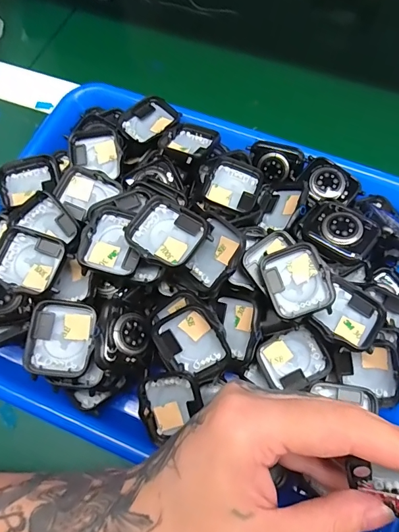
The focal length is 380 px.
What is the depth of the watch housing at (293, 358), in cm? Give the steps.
Opposite edges: (265, 377), (323, 345)
Actual span ≈ 4.3 cm
Span in pixels = √((323 - 265)² + (377 - 345)²) = 66 px
Depth = focal length · actual span / span in pixels = 380 · 4.3 / 66 = 24.8 cm
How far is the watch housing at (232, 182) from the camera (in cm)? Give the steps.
Opposite edges: (205, 175), (258, 196)
Actual span ≈ 4.1 cm
Span in pixels = √((258 - 205)² + (196 - 175)²) = 57 px
Depth = focal length · actual span / span in pixels = 380 · 4.1 / 57 = 27.3 cm
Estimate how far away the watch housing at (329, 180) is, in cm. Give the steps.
Opposite edges: (298, 180), (357, 181)
Actual span ≈ 4.4 cm
Span in pixels = √((357 - 298)² + (181 - 180)²) = 59 px
Depth = focal length · actual span / span in pixels = 380 · 4.4 / 59 = 28.3 cm
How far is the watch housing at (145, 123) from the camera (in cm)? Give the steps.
Opposite edges: (123, 136), (167, 104)
Actual span ≈ 4.4 cm
Span in pixels = √((167 - 123)² + (136 - 104)²) = 54 px
Depth = focal length · actual span / span in pixels = 380 · 4.4 / 54 = 31.0 cm
